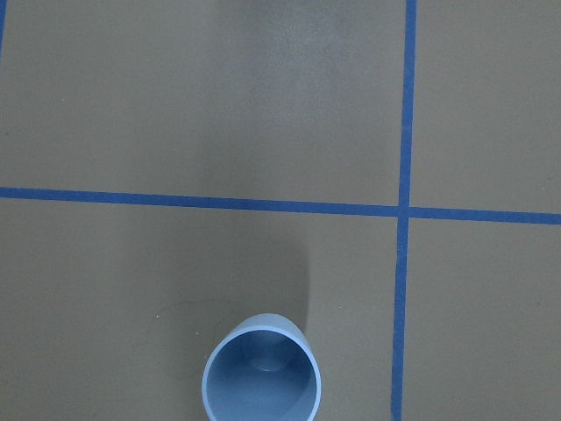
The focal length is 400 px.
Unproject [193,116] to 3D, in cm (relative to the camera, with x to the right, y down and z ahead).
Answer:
(-8.4, -8.9, 38.7)

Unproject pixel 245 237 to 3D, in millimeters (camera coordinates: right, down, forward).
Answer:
(-33, 26, 380)

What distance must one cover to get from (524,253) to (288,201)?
0.224 m

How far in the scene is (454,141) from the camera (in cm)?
38.0

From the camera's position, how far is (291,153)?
0.383 m

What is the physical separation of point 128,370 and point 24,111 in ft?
0.875

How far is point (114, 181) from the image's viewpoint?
38.5 centimetres

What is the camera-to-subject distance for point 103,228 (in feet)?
1.255

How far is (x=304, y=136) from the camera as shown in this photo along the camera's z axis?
38.4 centimetres

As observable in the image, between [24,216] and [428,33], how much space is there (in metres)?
0.423

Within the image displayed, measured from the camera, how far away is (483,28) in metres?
0.386

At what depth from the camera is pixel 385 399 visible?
0.370 metres

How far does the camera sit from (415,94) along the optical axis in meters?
0.384

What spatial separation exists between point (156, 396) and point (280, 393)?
0.400 ft

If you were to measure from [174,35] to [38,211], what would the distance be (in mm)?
214

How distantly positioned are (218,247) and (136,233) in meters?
0.079

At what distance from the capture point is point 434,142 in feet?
1.249

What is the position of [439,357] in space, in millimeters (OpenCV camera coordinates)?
(146, 136, 371)
